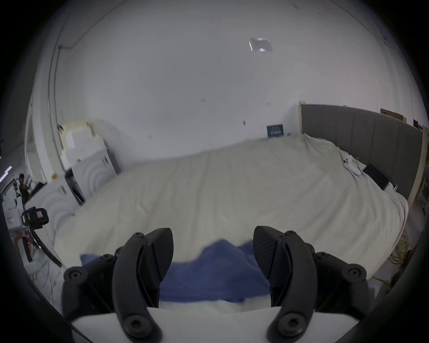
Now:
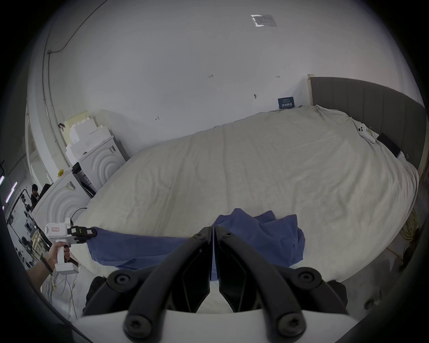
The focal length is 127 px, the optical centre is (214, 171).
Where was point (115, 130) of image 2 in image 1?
[110, 142]
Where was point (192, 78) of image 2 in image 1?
[185, 102]
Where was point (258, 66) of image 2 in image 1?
[249, 92]
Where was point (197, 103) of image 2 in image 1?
[187, 127]
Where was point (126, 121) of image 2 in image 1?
[120, 135]
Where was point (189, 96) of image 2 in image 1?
[181, 118]
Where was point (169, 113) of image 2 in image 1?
[161, 134]
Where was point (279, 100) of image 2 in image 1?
[268, 127]
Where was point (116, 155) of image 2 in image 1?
[108, 167]
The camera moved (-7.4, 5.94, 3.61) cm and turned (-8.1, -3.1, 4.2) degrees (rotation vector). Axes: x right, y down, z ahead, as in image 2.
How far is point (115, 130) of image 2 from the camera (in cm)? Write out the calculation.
In image 1: (110, 142)
Lens distortion: too large to triangulate
Depth by eye ≈ 122.0 cm
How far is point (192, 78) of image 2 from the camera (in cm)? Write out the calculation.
In image 1: (185, 102)
Lens distortion: too large to triangulate
Depth by eye ≈ 94.4 cm
